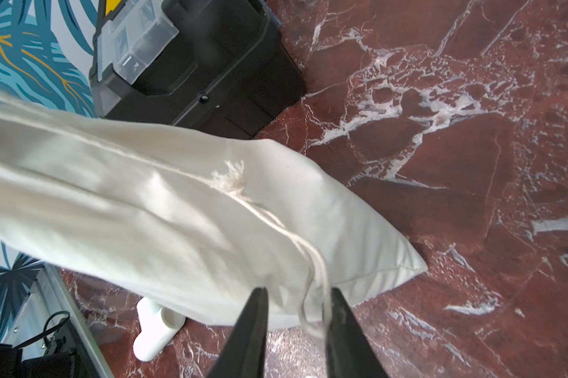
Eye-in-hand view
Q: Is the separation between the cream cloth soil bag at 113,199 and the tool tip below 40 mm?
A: no
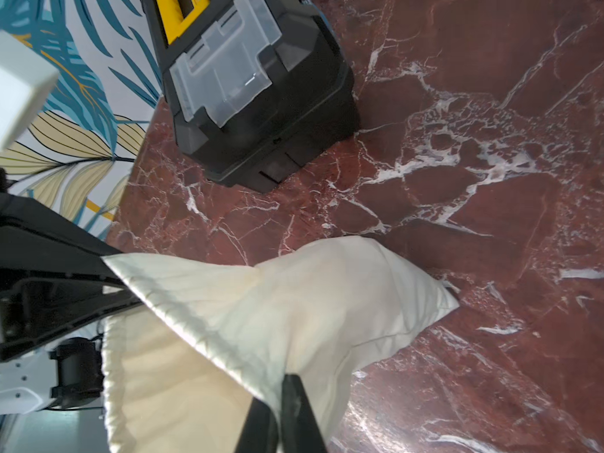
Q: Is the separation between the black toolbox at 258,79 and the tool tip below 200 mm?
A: no
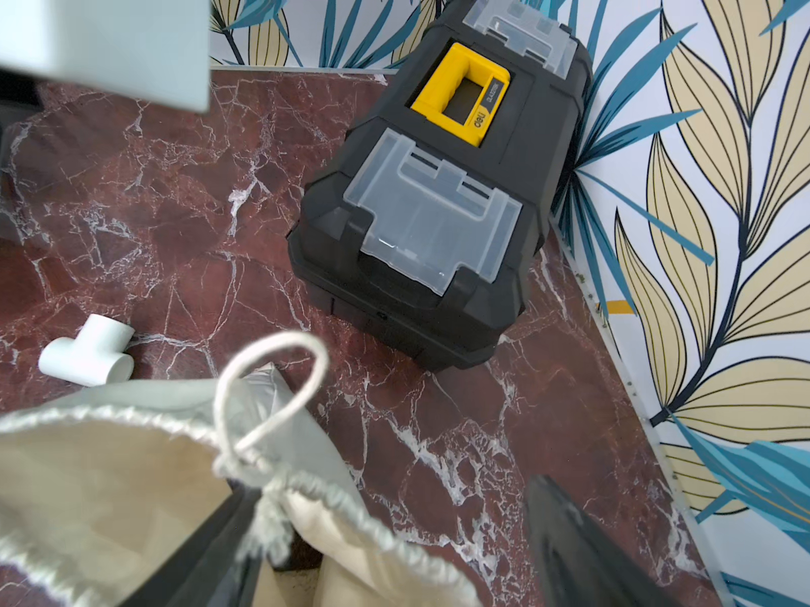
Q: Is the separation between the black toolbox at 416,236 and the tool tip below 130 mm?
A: no
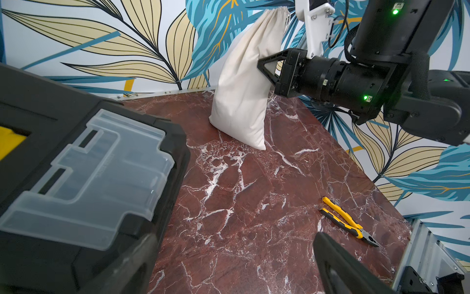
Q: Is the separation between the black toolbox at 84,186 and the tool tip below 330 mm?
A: yes
